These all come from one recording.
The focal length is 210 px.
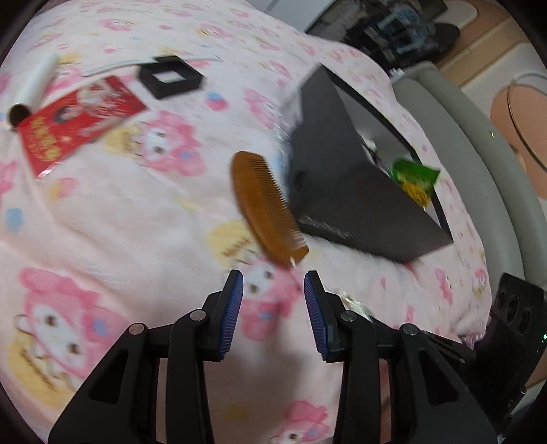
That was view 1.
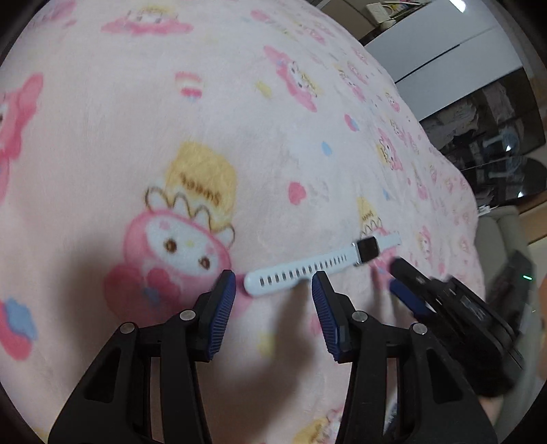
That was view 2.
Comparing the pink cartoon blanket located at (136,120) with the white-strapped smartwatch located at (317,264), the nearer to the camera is the pink cartoon blanket.
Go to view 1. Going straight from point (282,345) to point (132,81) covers 12.8 inches.
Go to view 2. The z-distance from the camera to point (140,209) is 3.2 inches.
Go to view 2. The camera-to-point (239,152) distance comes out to 4.8 inches.
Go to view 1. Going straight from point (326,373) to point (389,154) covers 17.4 inches.
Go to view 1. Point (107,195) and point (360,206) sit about 8.7 inches from each other.
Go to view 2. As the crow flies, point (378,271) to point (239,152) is 6.9 inches.
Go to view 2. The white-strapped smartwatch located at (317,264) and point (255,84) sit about 5.9 inches from each other.
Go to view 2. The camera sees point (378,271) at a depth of 7.7 inches.
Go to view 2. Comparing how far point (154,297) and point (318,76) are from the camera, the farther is point (318,76).
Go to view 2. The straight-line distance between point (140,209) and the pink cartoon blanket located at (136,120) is 2.0 inches.
